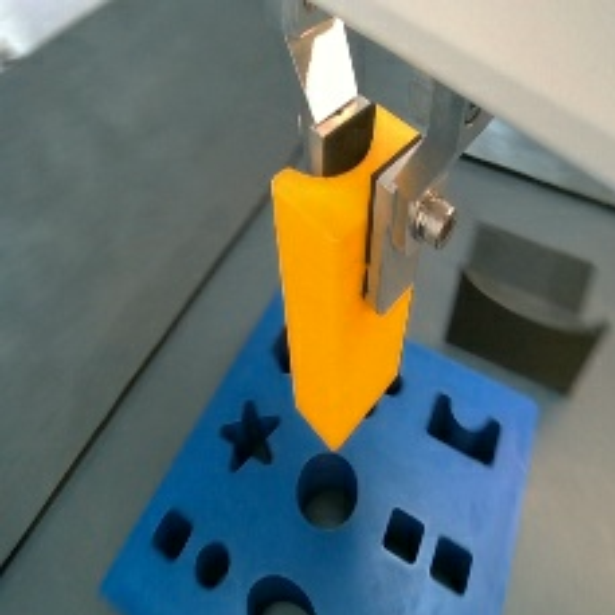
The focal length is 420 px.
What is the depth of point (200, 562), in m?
0.27
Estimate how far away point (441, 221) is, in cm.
11.4
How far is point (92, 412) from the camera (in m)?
0.36
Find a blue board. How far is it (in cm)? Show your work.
Position in the image: (404, 581)
Endpoints: (170, 470), (505, 577)
Size in pixels = √((505 − 170)² + (577 − 470)²) = 352 px
Real size ≈ 23.1 cm
Depth = focal length × real size / size in pixels = 420 × 23.1 / 352 = 27.6 cm
